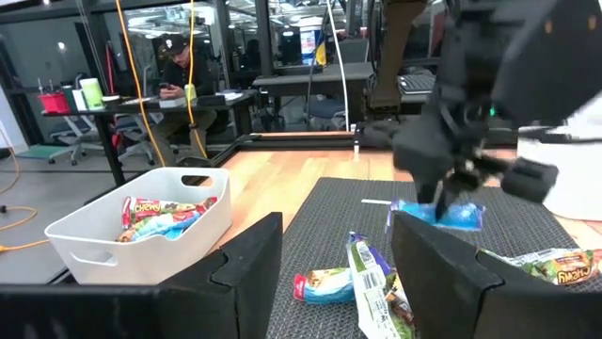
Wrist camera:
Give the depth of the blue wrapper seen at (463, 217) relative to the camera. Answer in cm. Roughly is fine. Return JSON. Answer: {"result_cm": 33}
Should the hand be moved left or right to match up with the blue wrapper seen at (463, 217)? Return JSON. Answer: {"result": "right"}
